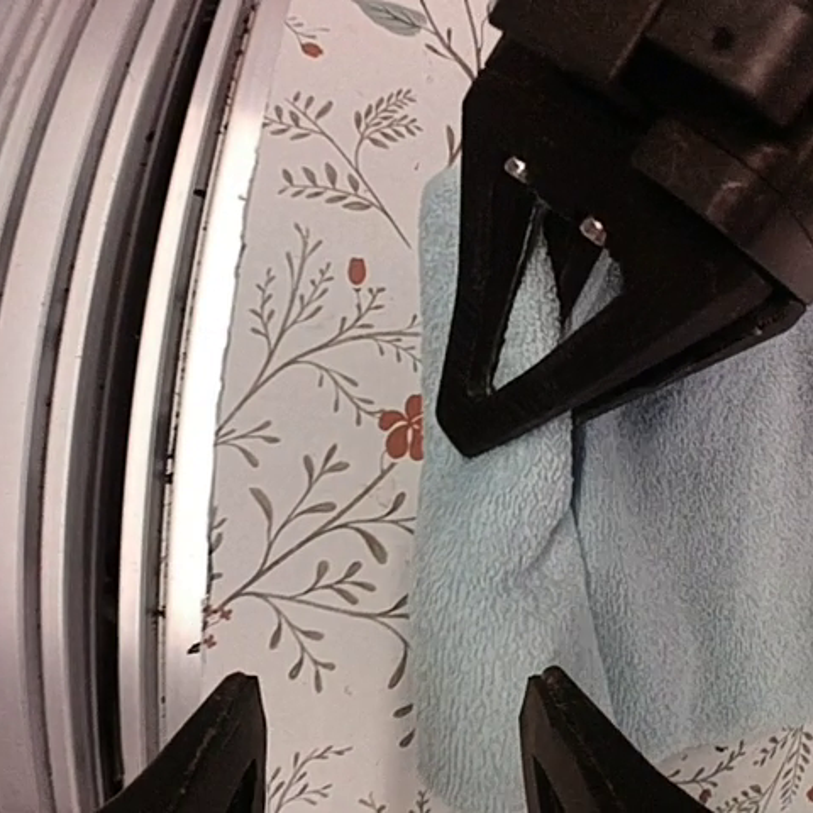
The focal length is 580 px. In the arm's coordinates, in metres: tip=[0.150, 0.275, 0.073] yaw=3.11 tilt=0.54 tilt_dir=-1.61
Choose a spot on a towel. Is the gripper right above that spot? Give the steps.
Towel: pixel (690, 549)
Where the gripper would land: (391, 606)
Offset right in the image ≈ 0.091 m
Offset up in the image ≈ 0.012 m
Image right, in the arm's axes = (cos(yaw), sin(yaw)) = (cos(3.11), sin(3.11)) = (-1.000, 0.032)
Image up, in the arm's axes = (-sin(yaw), cos(yaw)) = (-0.032, -1.000)
Move = offset right × image right + offset up × image up = 0.091 × (-1.000, 0.032) + 0.012 × (-0.032, -1.000) = (-0.091, -0.009) m
Goal = tip + move = (0.150, 0.275) + (-0.091, -0.009) = (0.059, 0.266) m
Length of the move = √((-0.091)² + (-0.009)²) = 0.091 m
Lined up (within 0.02 m)? 0.091 ≥ 0.02, so no
